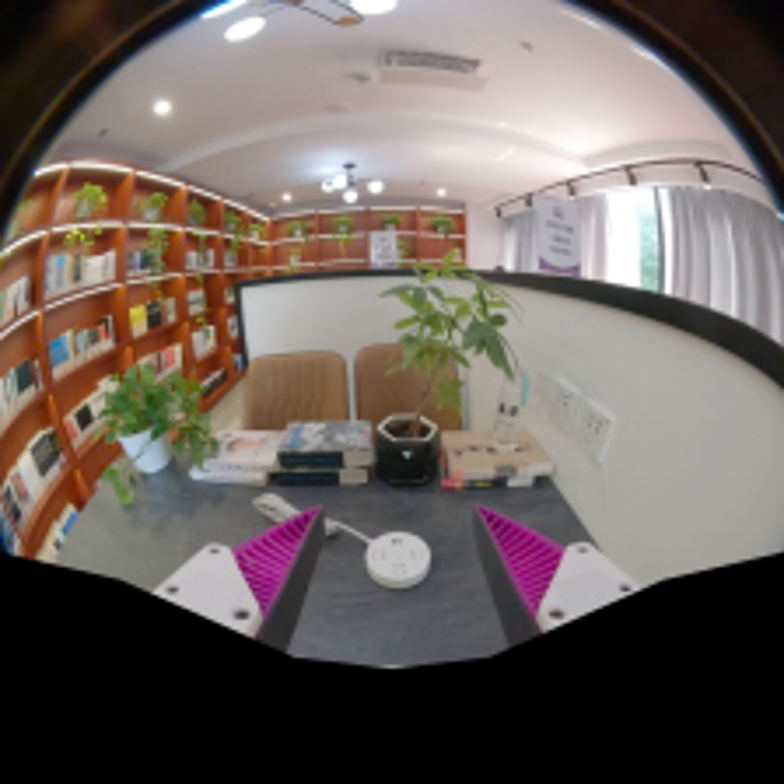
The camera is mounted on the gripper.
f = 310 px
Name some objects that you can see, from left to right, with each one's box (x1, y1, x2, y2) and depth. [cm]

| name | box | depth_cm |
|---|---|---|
| potted plant | [102, 364, 217, 504] | 57.6 |
| potted plant | [186, 200, 206, 228] | 219.8 |
| book | [203, 430, 284, 472] | 67.4 |
| brown chair | [245, 350, 350, 430] | 112.4 |
| book | [276, 420, 374, 469] | 64.8 |
| ceiling lamp | [322, 164, 385, 203] | 244.9 |
| potted plant | [332, 217, 354, 256] | 437.6 |
| brown chair | [354, 343, 462, 430] | 119.8 |
| white round power strip | [364, 532, 430, 588] | 42.6 |
| potted plant | [382, 214, 402, 231] | 432.8 |
| potted plant | [430, 217, 455, 238] | 434.5 |
| book | [441, 430, 553, 486] | 65.1 |
| white hanging banner | [532, 196, 581, 276] | 61.0 |
| white wall socket | [553, 378, 581, 434] | 57.3 |
| white wall socket | [578, 399, 616, 462] | 47.0 |

